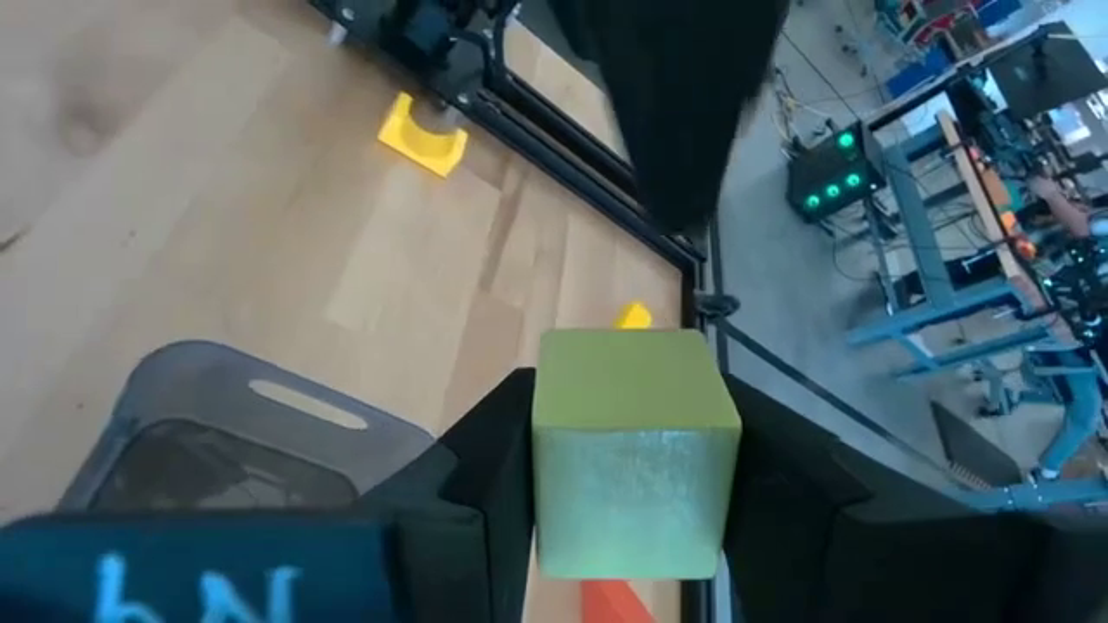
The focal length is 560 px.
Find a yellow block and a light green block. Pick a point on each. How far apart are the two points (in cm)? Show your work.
Yellow block: pixel (437, 149), depth ≈ 45.6 cm
Light green block: pixel (636, 430), depth ≈ 8.4 cm
Gap across the image ≈ 18.5 cm
Depth gap = 45.6 - 8.4 = 37.2 cm
Total distance = √(gap across the image² + depth gap²) = √(18.5² + 37.2²) = 41.5 cm
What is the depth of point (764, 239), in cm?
303.7
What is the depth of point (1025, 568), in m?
0.04
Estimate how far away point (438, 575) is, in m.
0.04
